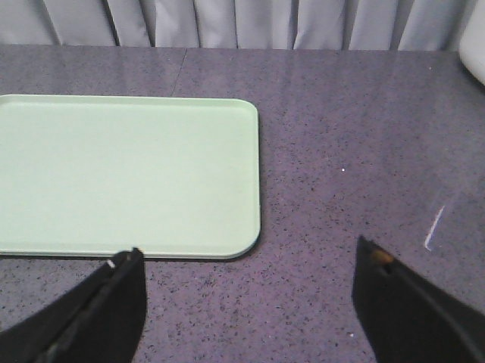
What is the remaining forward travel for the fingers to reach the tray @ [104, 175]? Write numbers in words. Twenty-nine centimetres
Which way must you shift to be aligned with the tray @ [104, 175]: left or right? Left
